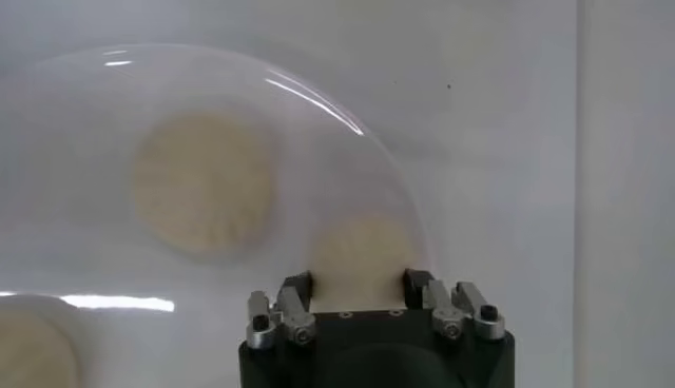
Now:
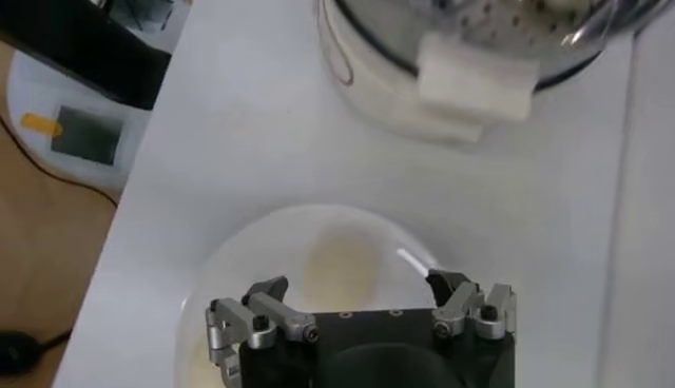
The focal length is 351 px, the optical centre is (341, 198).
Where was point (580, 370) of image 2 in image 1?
[561, 267]
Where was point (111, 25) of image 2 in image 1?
out of view
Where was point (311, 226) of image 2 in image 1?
[147, 95]
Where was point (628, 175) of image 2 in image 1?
[588, 20]
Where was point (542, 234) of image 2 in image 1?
[506, 99]
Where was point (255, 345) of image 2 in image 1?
on the gripper
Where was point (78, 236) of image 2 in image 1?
out of view
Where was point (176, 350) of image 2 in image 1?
out of view
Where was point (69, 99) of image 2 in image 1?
out of view
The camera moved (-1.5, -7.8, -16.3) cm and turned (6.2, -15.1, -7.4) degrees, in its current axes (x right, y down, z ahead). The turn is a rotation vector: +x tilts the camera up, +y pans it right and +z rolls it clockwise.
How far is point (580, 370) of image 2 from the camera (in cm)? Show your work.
Match in image 1: (561, 267)
Lens distortion: small
Corrected for the turn = (561, 267) rotated by (-6.2, 15.1, 7.4) degrees = (714, 374)
Disparity in x = 714 − 580 = 134 px
Pixels from centre = 714 − 341 = 373 px
Depth = (focal length × move right − pixels from centre × move ahead) / disparity = (351 × (-1.5) − 373 × (-16.3)) / 134 = (-526.5 − (-6079.9)) / 134 = 5553.4 / 134 = 41.4 cm
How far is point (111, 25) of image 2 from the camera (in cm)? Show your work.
Match in image 1: out of view, so can't triangulate
Depth by eye ≈ 78.3 cm
